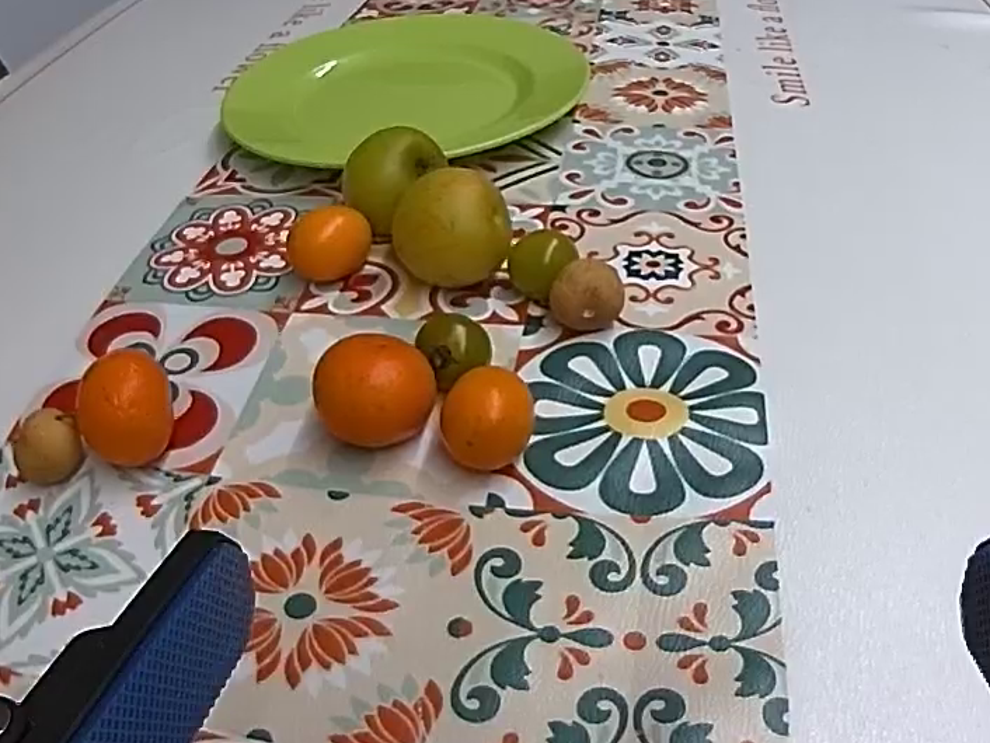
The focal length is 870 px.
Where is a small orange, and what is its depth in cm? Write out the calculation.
Pixel: (372, 380)
Endpoints: (375, 332), (375, 447)
Apparent size = 447 − 332 = 115 px
Real size ≈ 3.9 cm
Distance from the camera = focal length × real size / apparent size = 870 × 3.9 / 115 = 29.5 cm
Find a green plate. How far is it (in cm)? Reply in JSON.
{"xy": [481, 83], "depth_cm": 53.0}
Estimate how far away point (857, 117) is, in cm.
51.8
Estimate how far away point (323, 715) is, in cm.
20.9
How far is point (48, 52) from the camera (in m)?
0.648
